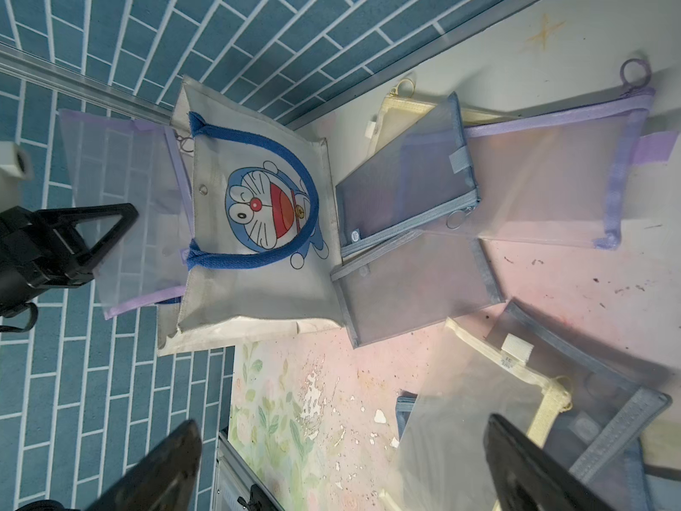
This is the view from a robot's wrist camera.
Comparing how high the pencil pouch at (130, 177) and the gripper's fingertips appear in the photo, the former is higher.
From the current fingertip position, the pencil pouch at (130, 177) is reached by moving 22.3 centimetres left, 2.7 centimetres up and 25.0 centimetres forward.
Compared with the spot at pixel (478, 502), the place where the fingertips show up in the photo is higher.
